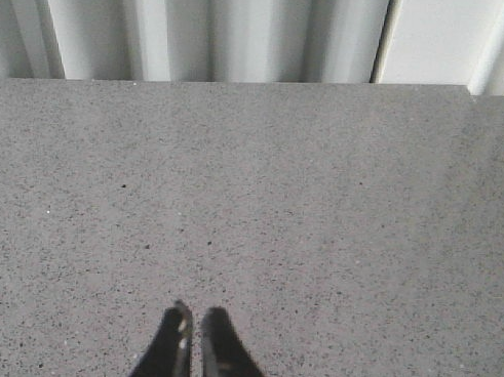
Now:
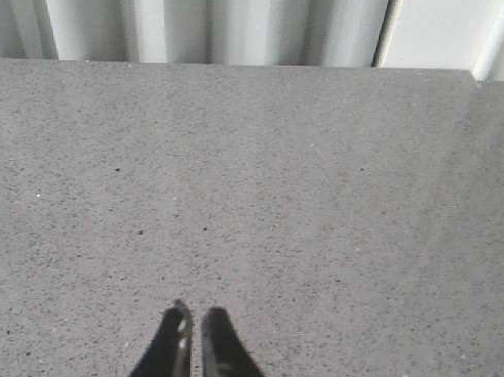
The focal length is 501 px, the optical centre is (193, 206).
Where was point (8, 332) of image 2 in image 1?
[21, 344]
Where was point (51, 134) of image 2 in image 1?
[60, 152]
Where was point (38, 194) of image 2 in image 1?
[48, 210]
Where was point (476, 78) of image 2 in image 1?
[472, 93]
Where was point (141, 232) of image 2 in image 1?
[147, 246]
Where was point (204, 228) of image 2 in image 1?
[209, 242]
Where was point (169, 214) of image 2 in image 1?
[175, 229]
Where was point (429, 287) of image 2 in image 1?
[428, 298]
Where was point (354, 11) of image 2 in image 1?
[352, 30]
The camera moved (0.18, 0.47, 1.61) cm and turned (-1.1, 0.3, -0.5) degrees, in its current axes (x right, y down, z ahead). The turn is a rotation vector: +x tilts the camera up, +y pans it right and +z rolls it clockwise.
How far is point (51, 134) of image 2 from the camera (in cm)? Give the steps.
In image 1: (60, 152)
Lens distortion: small
With the camera's turn undone = (60, 152) rotated by (1.1, -0.3, 0.5) degrees = (57, 141)
Disparity in y = 141 − 134 = 7 px, too small to triangulate
Depth by eye ≈ 56.5 cm
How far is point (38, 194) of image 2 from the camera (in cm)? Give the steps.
In image 1: (48, 210)
Lens distortion: small
With the camera's turn undone = (48, 210) rotated by (1.1, -0.3, 0.5) degrees = (45, 199)
Disparity in x = 45 − 38 = 7 px, too small to triangulate
Depth by eye ≈ 50.1 cm
